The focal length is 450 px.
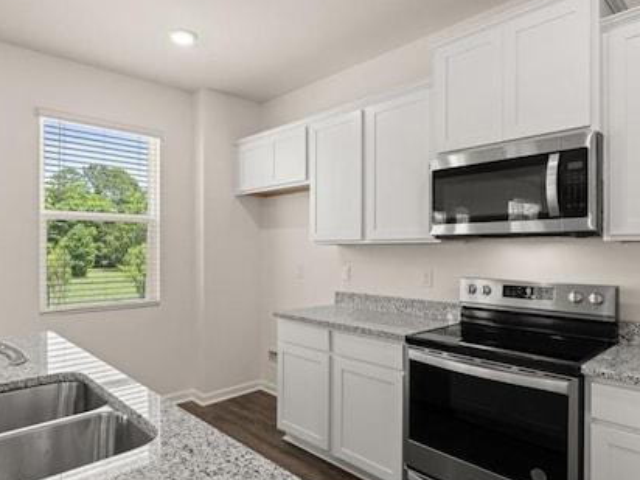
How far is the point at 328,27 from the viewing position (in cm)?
292

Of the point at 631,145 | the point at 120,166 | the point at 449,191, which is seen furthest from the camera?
the point at 120,166

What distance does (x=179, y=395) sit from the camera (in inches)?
154

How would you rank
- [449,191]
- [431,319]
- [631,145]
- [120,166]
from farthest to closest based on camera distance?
[120,166] > [431,319] > [449,191] > [631,145]

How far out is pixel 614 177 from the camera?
194 cm

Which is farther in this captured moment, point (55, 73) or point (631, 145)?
point (55, 73)

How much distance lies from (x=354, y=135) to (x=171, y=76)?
1.72m

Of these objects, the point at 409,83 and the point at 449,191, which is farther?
the point at 409,83

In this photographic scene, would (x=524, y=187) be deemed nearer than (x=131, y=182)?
Yes

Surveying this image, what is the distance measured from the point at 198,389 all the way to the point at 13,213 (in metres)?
2.03

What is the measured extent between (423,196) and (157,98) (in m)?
2.49

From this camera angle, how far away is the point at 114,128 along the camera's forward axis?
11.7 ft

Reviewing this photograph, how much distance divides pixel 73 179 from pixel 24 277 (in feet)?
2.66

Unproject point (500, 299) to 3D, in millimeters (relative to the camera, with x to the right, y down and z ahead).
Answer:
(970, 319, 2459)

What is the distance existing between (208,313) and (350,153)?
6.29 feet

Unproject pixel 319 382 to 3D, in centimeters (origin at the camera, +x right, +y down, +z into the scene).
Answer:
(-1, 88, 276)

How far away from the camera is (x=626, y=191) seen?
1.91 meters

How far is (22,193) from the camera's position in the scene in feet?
10.2

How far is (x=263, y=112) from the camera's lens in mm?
4375

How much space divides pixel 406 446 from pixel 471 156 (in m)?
1.49

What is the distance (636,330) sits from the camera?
2.11 metres

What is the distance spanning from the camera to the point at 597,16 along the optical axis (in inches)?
77.1

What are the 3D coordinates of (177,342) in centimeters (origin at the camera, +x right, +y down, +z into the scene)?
(-126, 91, 392)
